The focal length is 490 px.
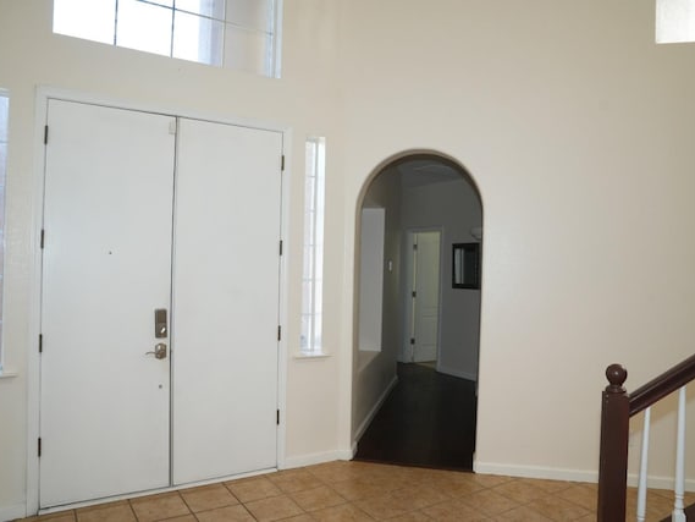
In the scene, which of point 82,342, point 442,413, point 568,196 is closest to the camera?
point 82,342

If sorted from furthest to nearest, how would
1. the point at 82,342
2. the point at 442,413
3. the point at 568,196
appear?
the point at 442,413 > the point at 568,196 > the point at 82,342

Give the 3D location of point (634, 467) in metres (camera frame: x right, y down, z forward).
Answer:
(2.11, 1.51, 3.56)

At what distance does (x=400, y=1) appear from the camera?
12.7 ft

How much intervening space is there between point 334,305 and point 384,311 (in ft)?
7.01

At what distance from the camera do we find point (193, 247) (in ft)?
11.2

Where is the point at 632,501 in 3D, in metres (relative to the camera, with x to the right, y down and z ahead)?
(1.94, 1.64, 3.30)

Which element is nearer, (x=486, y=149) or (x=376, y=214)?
(x=486, y=149)

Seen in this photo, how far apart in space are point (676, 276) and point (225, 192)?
3.32 metres

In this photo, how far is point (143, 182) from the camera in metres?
3.27

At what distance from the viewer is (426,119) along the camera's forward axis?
387cm

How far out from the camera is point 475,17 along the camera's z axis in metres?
3.80

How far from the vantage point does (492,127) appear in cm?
378

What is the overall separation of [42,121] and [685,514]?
3915 millimetres

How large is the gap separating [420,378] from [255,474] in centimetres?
393

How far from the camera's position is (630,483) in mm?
3550

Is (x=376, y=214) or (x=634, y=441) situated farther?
(x=376, y=214)

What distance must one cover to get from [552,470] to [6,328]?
12.6 ft

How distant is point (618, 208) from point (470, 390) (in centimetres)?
350

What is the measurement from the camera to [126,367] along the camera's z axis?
321cm

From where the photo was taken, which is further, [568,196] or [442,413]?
[442,413]

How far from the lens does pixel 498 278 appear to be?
3783 mm

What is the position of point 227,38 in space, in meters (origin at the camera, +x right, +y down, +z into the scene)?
(-0.88, -1.64, 3.62)
